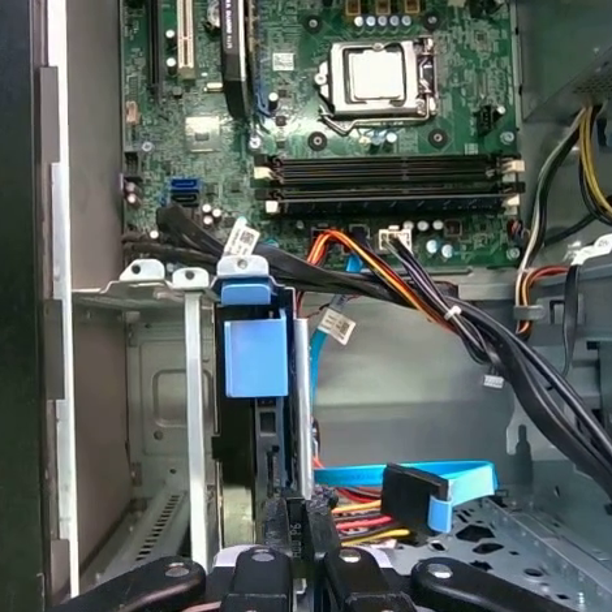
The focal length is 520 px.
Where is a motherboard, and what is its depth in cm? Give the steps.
Location: (301, 117)
Edges: (124, 135), (516, 135)
Span in the image = 516 - 124 = 392 px
Physical span: about 24.4 cm
Distance = focal length * physical span / span in the image = 520 * 24.4 / 392 = 32.4 cm
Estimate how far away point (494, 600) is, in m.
0.101
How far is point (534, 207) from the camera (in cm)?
31.6
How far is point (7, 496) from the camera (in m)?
0.157
